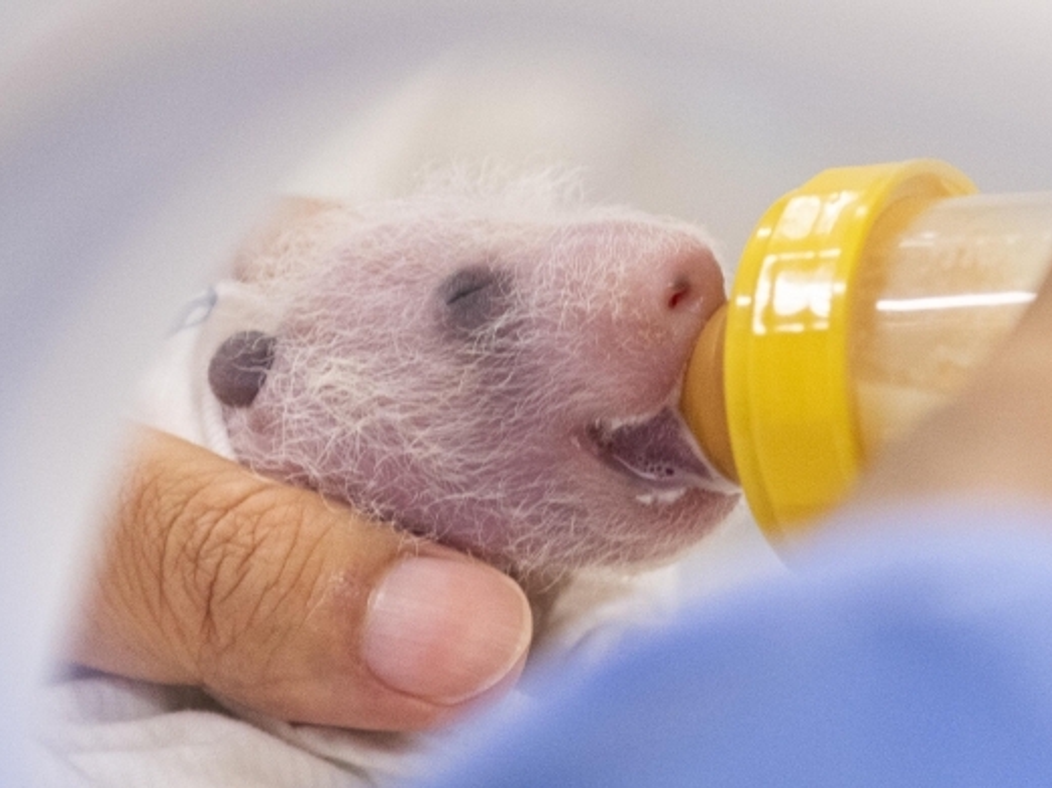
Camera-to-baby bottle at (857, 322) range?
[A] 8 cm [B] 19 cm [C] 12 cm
[B] 19 cm
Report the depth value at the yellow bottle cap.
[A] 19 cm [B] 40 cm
[A] 19 cm
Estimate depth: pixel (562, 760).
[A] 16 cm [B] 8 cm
[A] 16 cm
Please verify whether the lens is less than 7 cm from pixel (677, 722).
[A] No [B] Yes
[A] No
